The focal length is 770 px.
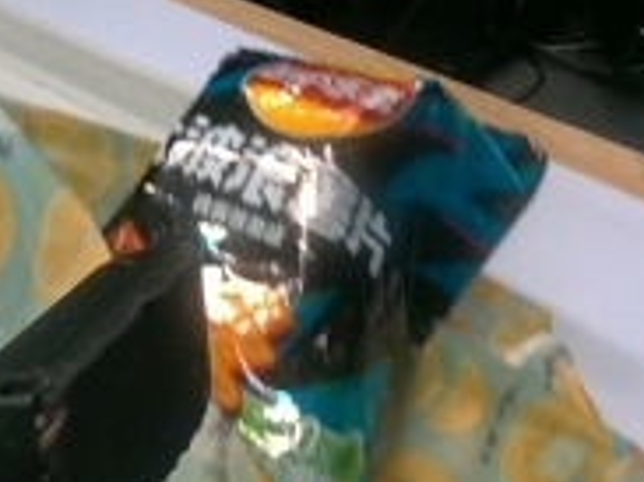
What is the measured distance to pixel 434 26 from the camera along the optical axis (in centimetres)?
173.4

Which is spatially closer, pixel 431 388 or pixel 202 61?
pixel 431 388

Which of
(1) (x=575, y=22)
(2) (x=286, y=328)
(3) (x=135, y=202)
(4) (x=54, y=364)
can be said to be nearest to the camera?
(4) (x=54, y=364)

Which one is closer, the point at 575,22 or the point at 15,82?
the point at 15,82

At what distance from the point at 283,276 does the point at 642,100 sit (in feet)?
5.936

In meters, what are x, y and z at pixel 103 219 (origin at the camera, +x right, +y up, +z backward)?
(-0.082, 0.008, -0.307)

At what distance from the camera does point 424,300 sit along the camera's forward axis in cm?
30.7

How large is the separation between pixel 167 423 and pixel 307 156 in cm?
17.6

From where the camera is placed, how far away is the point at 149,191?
0.886ft

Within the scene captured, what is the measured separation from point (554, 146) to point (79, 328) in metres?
0.489

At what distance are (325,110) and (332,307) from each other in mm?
69

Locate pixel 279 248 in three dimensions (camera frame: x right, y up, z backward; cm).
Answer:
(-1.3, -0.2, -25.0)

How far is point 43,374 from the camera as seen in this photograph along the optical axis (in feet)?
0.226

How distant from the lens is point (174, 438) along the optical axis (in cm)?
8.9

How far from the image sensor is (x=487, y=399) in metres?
0.286

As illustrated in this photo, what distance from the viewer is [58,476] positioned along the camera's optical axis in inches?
2.65

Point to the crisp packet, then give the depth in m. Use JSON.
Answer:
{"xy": [325, 230], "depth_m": 0.250}

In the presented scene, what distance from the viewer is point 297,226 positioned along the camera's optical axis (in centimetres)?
25.0
